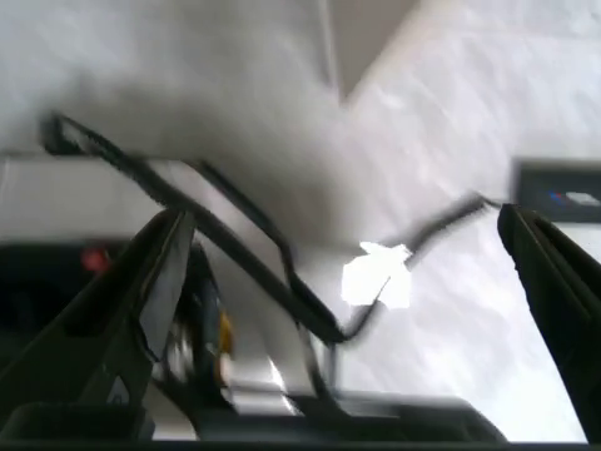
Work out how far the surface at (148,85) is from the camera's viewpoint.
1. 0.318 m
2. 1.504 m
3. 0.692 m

3

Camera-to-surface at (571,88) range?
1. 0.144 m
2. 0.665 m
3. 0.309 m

2

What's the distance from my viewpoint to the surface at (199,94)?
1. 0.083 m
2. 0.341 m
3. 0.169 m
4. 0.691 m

4

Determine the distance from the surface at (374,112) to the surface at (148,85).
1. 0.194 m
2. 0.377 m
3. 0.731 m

2

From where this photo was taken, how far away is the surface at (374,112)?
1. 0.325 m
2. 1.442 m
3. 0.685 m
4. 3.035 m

3

